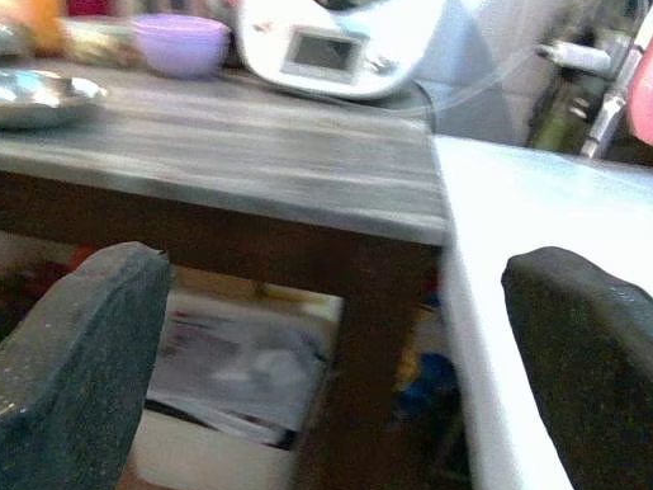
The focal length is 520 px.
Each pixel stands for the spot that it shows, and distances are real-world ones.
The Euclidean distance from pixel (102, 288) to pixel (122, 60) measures 0.85 meters.
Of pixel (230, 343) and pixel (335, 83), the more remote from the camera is pixel (230, 343).
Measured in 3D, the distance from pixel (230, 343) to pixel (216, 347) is 0.03 meters.
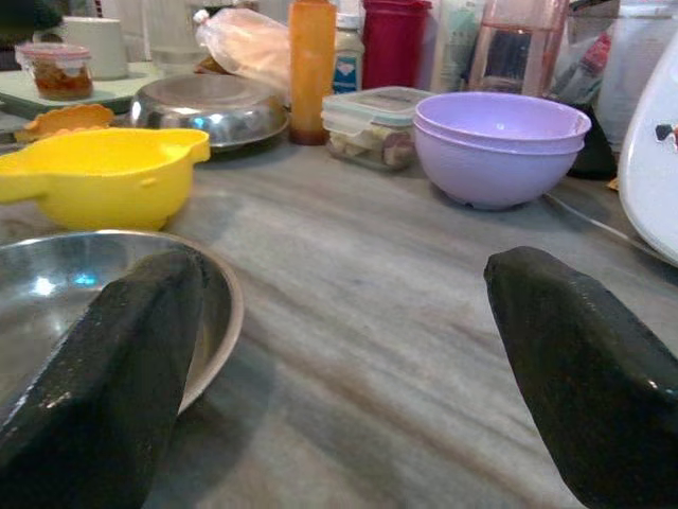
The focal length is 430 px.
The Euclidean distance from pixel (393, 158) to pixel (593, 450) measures 0.39 meters.
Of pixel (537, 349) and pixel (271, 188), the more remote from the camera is pixel (271, 188).
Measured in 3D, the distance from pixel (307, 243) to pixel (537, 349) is 0.24 meters.
